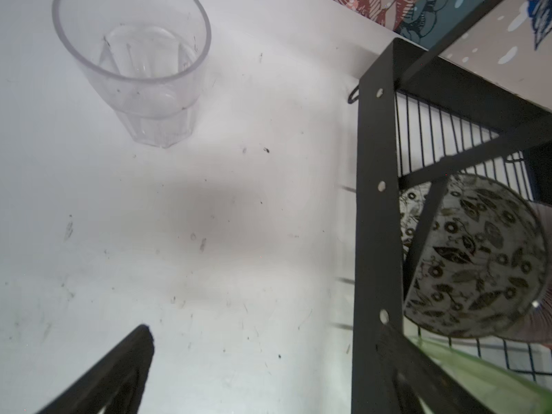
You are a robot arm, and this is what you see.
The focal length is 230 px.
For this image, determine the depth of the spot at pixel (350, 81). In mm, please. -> 307 mm
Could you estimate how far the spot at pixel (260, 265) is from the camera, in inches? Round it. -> 8 in
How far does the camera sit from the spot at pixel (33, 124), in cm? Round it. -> 18 cm
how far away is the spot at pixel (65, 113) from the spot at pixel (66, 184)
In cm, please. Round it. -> 6 cm
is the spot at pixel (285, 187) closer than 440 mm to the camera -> yes
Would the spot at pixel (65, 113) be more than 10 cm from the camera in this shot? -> yes
